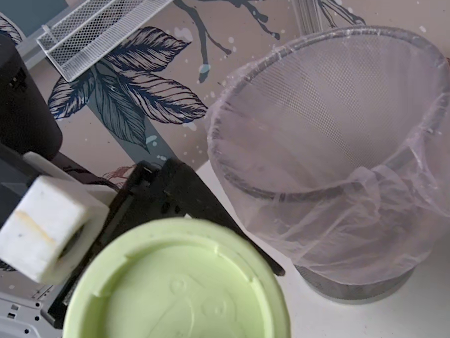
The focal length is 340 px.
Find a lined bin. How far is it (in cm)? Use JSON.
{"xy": [428, 77], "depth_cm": 31.8}
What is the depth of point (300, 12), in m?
0.835
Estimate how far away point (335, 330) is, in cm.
47.7
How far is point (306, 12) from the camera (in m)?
0.832
